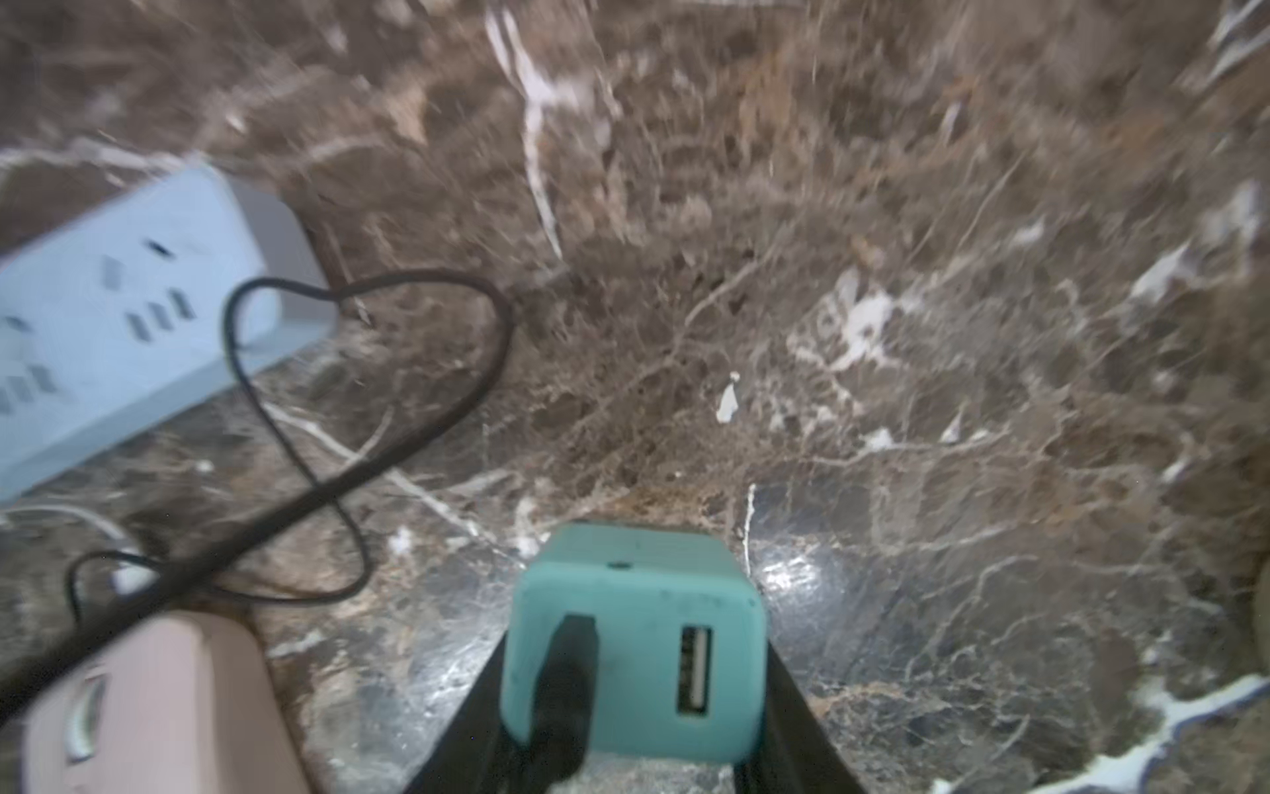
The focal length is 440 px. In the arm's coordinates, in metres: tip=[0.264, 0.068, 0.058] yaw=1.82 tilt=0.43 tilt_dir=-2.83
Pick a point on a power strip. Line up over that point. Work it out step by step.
Power strip: pixel (116, 290)
Where the gripper would land: (635, 647)
Gap right in the image: about -0.137 m
Gap up in the image: about 0.074 m
Image right, in the arm's axes = (cos(yaw), sin(yaw)) = (cos(1.82), sin(1.82)) = (-0.247, 0.969)
Image up, in the arm's axes = (-sin(yaw), cos(yaw)) = (-0.969, -0.247)
Move = gap right * image right + gap up * image up = -0.137 * (-0.247, 0.969) + 0.074 * (-0.969, -0.247) = (-0.038, -0.151) m
Target = tip + move = (0.264, 0.068) + (-0.038, -0.151) = (0.226, -0.083) m
Length of the move = sqrt((-0.038)^2 + (-0.151)^2) = 0.156 m
Lined up to begin with (within 0.02 m)? 0.156 >= 0.02, so no
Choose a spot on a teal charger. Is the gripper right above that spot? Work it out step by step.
Teal charger: pixel (672, 602)
Where the gripper would land: (635, 647)
Gap right in the image: about 0.007 m
Gap up in the image: about 0.022 m
Image right, in the arm's axes = (cos(yaw), sin(yaw)) = (cos(1.82), sin(1.82)) = (-0.247, 0.969)
Image up, in the arm's axes = (-sin(yaw), cos(yaw)) = (-0.969, -0.247)
Move = gap right * image right + gap up * image up = 0.007 * (-0.247, 0.969) + 0.022 * (-0.969, -0.247) = (-0.023, 0.001) m
Target = tip + move = (0.264, 0.068) + (-0.023, 0.001) = (0.241, 0.069) m
Length of the move = sqrt((-0.023)^2 + 0.001^2) = 0.023 m
Lined up (within 0.02 m)? 0.023 >= 0.02, so no
